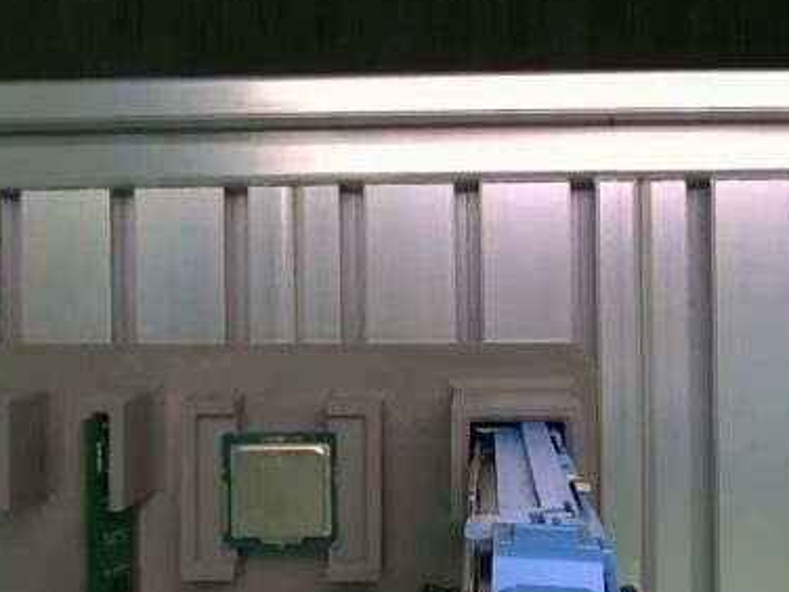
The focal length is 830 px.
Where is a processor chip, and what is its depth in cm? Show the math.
Position in the image: (275, 473)
Edges: (279, 433), (279, 546)
Size in the image = 546 − 433 = 113 px
Actual size ≈ 3.6 cm
Distance from the camera = focal length × actual size / size in the image = 830 × 3.6 / 113 = 26.4 cm
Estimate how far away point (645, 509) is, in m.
0.28
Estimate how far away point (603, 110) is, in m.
0.28
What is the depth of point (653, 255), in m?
0.28
